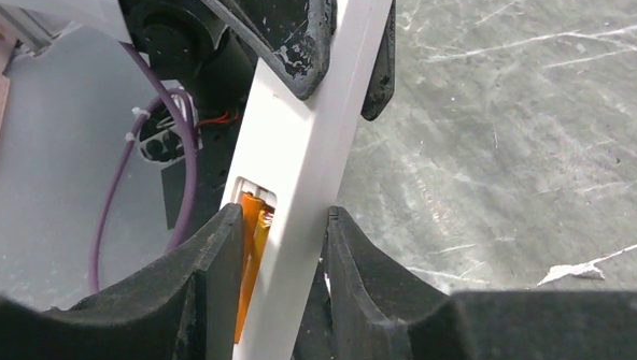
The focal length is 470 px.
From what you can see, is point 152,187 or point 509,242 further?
point 152,187

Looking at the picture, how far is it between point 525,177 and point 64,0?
1.137 feet

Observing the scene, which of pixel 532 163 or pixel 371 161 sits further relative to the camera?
pixel 371 161

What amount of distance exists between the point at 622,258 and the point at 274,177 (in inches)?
9.09

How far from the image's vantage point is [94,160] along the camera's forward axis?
0.458 m

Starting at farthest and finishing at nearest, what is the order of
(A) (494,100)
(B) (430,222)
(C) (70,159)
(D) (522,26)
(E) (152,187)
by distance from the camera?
(C) (70,159), (E) (152,187), (D) (522,26), (A) (494,100), (B) (430,222)

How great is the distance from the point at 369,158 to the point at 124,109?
0.916ft

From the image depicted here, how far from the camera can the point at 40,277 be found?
0.403 m

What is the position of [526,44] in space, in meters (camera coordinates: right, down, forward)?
(0.162, -0.106, 0.363)

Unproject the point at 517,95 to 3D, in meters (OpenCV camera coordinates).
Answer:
(0.146, -0.063, 0.344)

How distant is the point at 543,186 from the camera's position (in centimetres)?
30.5

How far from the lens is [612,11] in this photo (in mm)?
354

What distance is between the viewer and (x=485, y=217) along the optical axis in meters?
0.307

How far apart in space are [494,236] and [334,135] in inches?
7.92

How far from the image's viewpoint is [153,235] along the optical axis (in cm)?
38.4

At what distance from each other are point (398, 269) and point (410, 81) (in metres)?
0.313

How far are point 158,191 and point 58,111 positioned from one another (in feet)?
0.710

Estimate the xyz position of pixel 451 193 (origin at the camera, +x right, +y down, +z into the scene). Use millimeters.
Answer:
(91, 9, 324)

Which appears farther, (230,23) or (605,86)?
(605,86)

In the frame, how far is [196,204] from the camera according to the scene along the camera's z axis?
38.0cm

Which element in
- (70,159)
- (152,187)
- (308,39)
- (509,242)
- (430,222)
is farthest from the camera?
(70,159)

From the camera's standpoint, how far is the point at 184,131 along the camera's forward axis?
1.047ft

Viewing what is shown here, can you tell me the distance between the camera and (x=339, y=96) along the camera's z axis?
0.435ft
